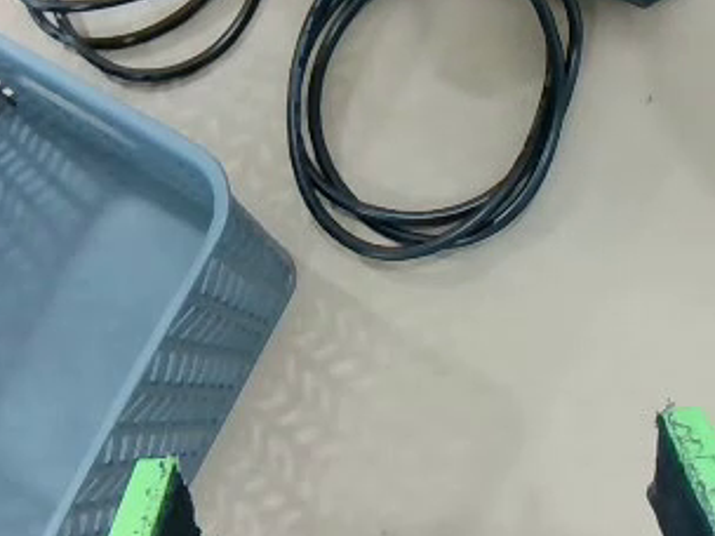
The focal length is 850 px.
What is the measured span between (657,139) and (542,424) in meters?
0.143

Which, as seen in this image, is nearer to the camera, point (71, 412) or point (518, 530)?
point (518, 530)

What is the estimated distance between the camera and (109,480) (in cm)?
29.5

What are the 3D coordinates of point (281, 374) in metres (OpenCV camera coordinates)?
(-0.036, 0.050, 0.396)

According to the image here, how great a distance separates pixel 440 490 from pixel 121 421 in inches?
6.17

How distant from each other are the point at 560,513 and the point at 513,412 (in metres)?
0.051

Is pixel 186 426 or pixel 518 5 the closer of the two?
pixel 186 426

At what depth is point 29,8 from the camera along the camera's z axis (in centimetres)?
42.8

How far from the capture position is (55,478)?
1.335ft

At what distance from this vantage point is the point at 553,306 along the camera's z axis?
0.377 m

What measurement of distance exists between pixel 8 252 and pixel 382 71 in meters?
0.220

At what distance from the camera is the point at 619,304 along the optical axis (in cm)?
37.2

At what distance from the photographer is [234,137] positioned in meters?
0.421

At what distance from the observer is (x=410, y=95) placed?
40.6cm

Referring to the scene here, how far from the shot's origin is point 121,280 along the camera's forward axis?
417 millimetres

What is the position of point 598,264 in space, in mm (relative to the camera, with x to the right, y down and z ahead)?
(109, -1, 376)

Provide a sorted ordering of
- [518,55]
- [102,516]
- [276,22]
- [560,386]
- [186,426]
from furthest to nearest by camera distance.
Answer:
1. [276,22]
2. [518,55]
3. [560,386]
4. [186,426]
5. [102,516]
